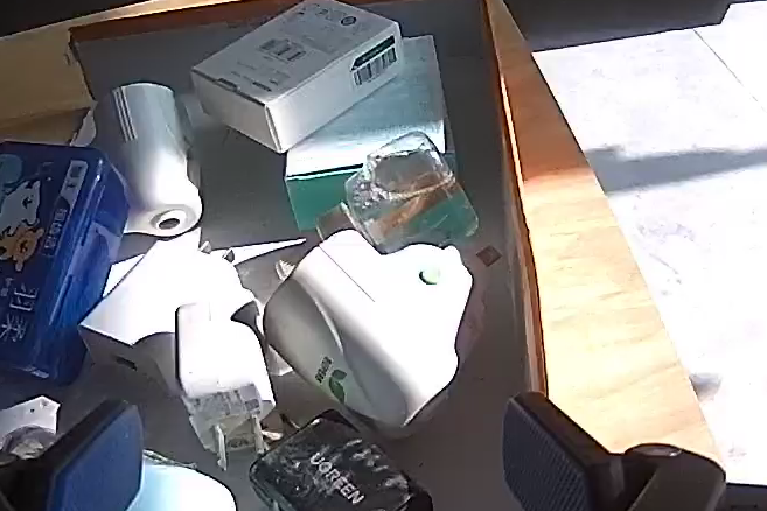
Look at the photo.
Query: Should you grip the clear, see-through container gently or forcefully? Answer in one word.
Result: Gently
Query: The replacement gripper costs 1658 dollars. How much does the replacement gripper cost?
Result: 1658 dollars
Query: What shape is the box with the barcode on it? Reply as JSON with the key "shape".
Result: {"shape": "rectangular"}
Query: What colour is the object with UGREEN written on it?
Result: Black
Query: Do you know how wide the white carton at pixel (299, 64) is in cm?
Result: 8.8cm
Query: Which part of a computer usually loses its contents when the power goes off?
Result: The RAM
